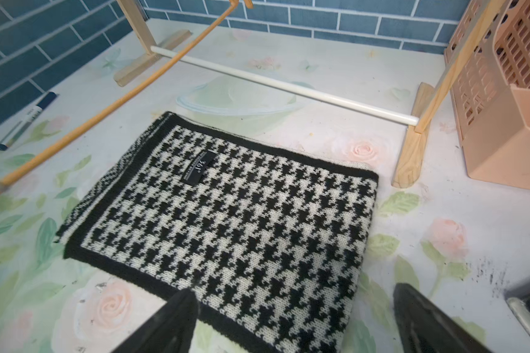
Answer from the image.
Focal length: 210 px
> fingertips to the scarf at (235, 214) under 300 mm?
yep
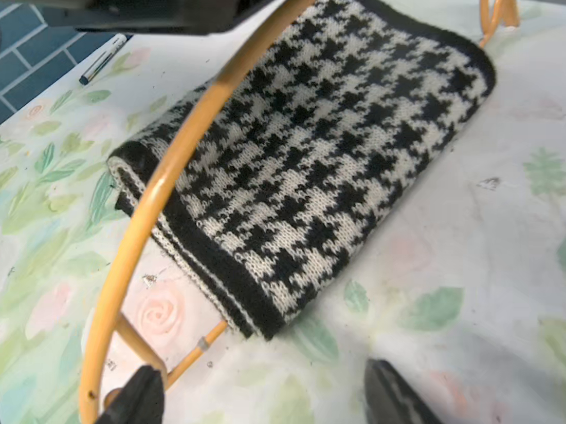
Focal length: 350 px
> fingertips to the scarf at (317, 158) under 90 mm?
nope
